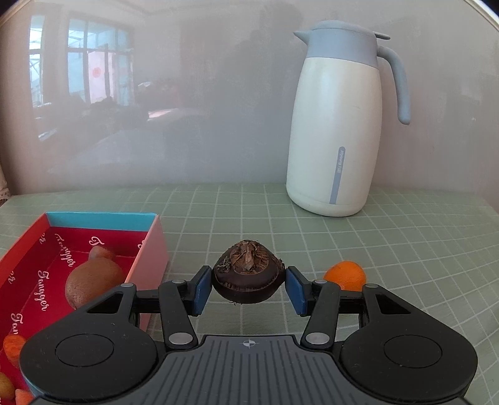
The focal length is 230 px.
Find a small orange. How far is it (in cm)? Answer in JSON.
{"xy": [347, 274], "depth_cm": 17.2}
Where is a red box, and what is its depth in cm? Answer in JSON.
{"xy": [52, 252], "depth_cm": 20.8}
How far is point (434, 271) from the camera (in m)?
0.209
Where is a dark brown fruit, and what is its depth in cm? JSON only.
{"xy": [246, 274], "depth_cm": 13.0}
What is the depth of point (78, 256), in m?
0.220
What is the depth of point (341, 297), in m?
0.091
